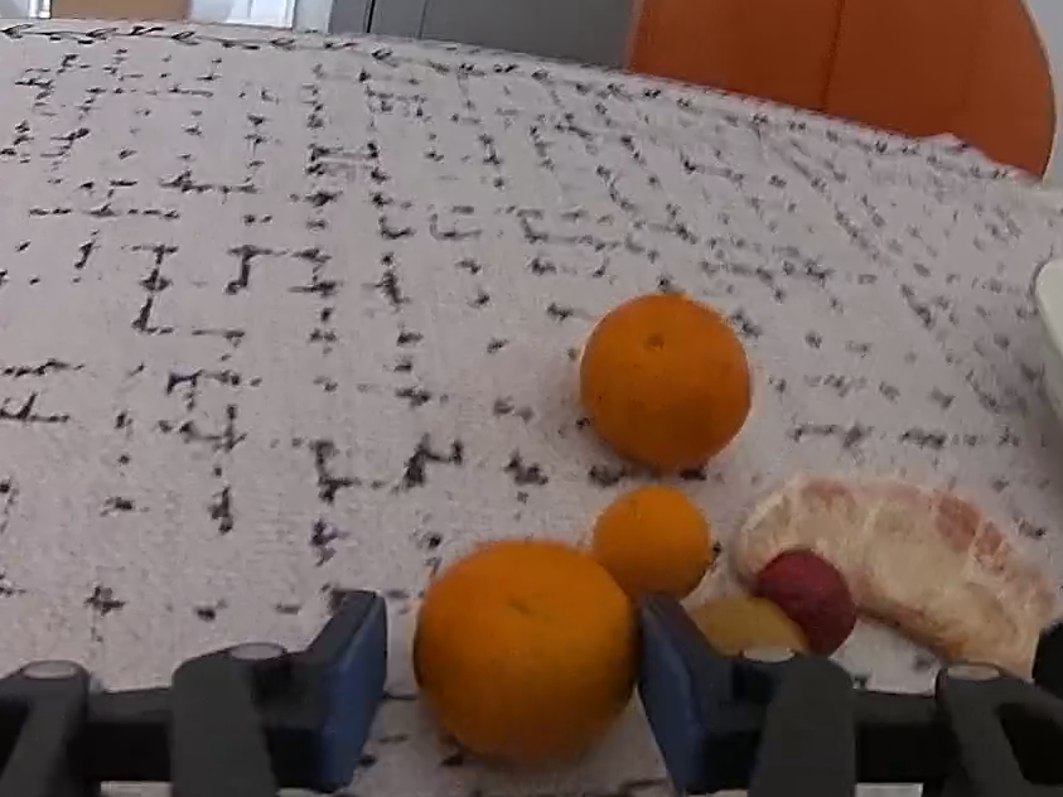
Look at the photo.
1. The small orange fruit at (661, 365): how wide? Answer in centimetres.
approximately 4.0 centimetres
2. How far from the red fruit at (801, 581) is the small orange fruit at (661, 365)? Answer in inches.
approximately 2.4 inches
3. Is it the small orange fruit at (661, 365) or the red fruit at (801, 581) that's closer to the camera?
the red fruit
